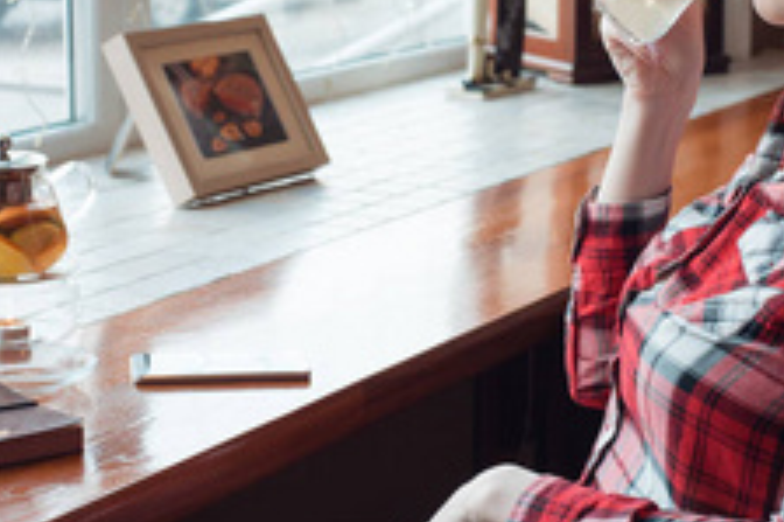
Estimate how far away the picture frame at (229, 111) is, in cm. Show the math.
Endpoints: (169, 26), (242, 194)
True span: about 21.7 cm
Span in pixels = sqrt((242 - 169)^2 + (194 - 26)^2) = 183 px
Focal length: about 1900 px
Distance from the camera = focal length * true span / span in pixels = 1900 * 21.7 / 183 = 225.3 cm
